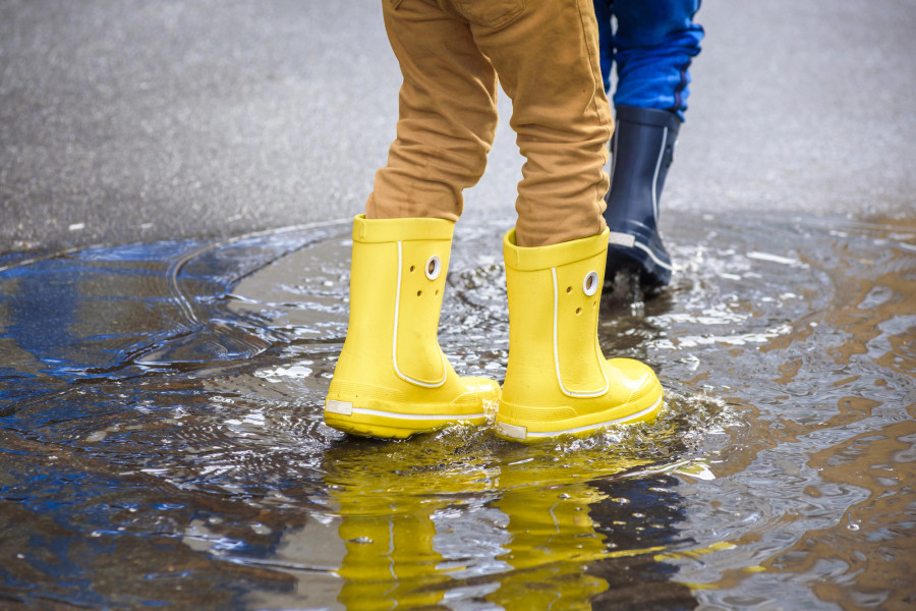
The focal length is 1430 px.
**Question:** How much length does the navy blue rubber boot at (639, 195) have? Measure in feet. Just the number.
**Answer:** 0.7

**Question:** What is the length of the yellow rubber boot at (400, 337) at its widest or tallest, whichever is longer? Measure in feet. Just the number.
**Answer:** 0.7

